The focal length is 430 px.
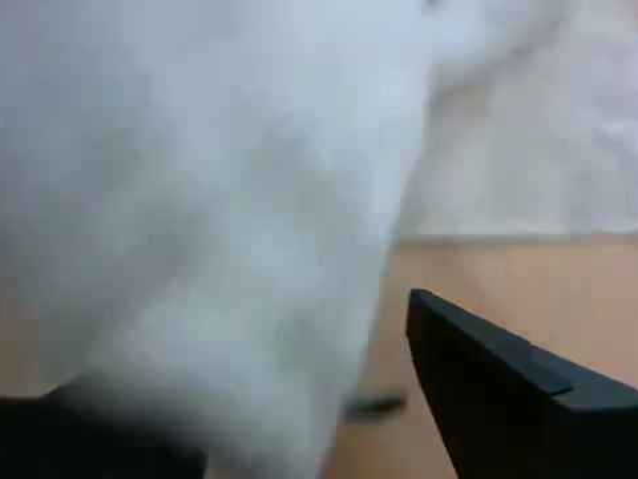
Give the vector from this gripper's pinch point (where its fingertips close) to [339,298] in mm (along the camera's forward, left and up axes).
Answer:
(20, -2, 1)

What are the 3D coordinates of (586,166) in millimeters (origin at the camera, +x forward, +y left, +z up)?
(167, -101, 27)

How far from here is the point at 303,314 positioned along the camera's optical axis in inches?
4.91

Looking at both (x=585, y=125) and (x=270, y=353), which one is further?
(x=585, y=125)

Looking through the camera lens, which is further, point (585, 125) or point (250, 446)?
point (585, 125)

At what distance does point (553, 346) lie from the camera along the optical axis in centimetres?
13.9

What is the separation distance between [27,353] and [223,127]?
0.089 meters

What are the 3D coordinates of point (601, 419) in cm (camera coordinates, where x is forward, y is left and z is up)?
(5.2, -3.3, -2.1)

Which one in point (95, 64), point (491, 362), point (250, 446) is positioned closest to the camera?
point (491, 362)

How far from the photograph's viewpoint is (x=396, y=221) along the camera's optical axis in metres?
0.144

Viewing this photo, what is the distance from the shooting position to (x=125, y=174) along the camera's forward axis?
13.3 centimetres

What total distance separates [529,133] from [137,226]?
14.6 cm

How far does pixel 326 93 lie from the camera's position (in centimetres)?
15.3

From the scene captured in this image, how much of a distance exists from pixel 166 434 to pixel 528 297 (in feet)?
0.401

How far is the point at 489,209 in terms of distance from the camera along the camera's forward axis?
0.154 metres

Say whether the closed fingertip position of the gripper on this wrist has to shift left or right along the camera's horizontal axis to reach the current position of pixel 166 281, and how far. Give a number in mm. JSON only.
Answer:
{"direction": "left", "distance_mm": 49}

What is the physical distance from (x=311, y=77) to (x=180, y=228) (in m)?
0.072

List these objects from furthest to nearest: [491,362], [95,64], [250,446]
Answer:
[95,64]
[250,446]
[491,362]

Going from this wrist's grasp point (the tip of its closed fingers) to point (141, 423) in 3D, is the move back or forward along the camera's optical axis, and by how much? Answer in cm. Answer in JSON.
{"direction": "back", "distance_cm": 5.6}

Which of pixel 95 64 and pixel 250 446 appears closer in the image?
pixel 250 446

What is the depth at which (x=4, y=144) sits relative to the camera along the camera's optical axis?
5.18 inches

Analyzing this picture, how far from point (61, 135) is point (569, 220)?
176 millimetres

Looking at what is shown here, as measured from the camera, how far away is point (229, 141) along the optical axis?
14.1 centimetres

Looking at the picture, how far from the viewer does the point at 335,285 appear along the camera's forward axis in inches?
5.15

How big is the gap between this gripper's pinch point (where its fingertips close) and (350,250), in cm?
3.1

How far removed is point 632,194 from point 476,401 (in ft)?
0.436

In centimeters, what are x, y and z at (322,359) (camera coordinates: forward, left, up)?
(12.2, -0.1, -3.4)
